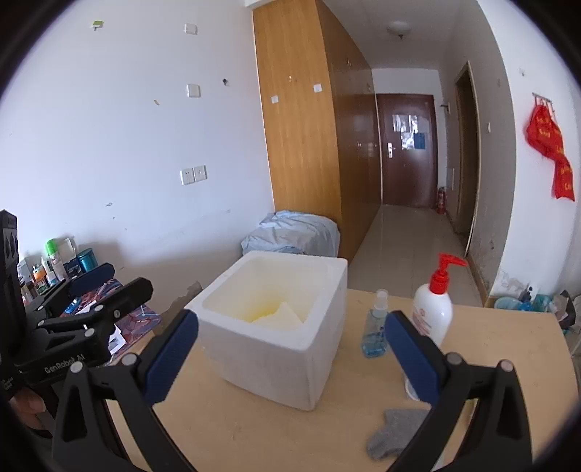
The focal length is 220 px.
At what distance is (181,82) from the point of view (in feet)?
2.918

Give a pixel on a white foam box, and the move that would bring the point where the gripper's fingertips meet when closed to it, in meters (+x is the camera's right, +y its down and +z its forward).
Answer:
(290, 367), offset (-0.002, 0.087, 0.076)

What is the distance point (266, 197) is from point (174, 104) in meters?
1.035

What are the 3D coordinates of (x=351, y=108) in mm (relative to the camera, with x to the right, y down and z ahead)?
(552, -1269, 1696)

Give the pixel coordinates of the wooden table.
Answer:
[490, 326]

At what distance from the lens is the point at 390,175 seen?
347.2cm

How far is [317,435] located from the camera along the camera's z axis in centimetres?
21.7

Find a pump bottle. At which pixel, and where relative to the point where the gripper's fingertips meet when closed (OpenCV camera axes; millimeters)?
(434,309), offset (186, 45, 111)

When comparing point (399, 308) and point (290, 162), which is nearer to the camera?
point (399, 308)

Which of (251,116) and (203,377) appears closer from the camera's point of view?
(203,377)

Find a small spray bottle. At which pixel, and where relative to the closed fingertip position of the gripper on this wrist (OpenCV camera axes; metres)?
[376, 328], offset (0.128, 0.088, 0.178)

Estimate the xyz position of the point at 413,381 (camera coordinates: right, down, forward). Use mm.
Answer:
(50, 55, 68)

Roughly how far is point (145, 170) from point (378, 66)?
3848 mm

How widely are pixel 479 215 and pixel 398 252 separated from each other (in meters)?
0.964

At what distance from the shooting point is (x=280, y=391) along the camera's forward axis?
24.7cm

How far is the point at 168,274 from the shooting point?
1.069m

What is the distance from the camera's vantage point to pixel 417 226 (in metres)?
2.736

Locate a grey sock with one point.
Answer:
(397,432)

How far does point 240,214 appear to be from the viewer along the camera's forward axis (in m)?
1.532

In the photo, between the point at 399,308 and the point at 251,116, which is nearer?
the point at 399,308

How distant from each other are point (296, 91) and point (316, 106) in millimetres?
208

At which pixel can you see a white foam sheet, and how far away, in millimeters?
(281,315), 373 millimeters

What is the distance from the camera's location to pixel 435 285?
0.790ft
